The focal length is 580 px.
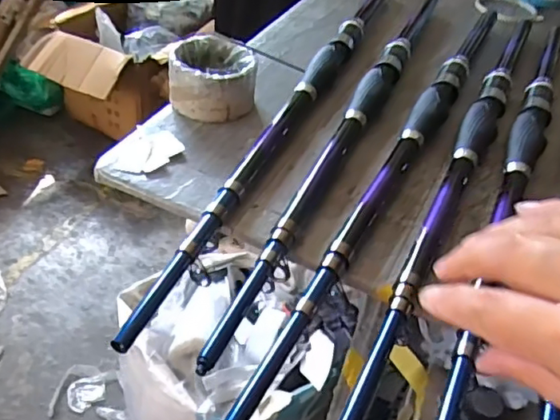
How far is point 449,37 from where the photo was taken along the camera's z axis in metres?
0.744

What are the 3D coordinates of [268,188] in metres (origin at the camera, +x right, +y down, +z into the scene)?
(-0.009, -0.017, 0.479)

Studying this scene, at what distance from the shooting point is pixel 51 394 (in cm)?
116.9

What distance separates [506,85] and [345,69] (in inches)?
6.53

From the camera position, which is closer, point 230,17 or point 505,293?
point 505,293

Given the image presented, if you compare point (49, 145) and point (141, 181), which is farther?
point (49, 145)

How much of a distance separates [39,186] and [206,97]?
1.303 meters

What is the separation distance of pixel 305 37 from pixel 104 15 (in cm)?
137.7

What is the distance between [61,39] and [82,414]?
1084 mm

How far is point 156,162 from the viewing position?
486mm

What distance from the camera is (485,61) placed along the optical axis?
2.482ft

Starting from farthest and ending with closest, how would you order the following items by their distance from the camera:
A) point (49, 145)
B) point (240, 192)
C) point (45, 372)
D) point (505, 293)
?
point (49, 145)
point (45, 372)
point (240, 192)
point (505, 293)

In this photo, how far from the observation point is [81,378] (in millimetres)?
1206

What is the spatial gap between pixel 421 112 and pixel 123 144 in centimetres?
27.7

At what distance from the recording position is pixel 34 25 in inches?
74.55

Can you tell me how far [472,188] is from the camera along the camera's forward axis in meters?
0.514

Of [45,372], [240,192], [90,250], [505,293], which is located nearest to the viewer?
[505,293]

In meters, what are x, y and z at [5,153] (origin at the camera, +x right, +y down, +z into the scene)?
(-0.826, -0.170, 1.711)

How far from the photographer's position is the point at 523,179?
0.504 meters

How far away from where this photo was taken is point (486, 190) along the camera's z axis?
51.3cm

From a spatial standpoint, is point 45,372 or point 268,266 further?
point 45,372

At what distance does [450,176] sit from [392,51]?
0.212 m

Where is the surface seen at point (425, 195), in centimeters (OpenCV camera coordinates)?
(12.1, -1.2, 49.5)
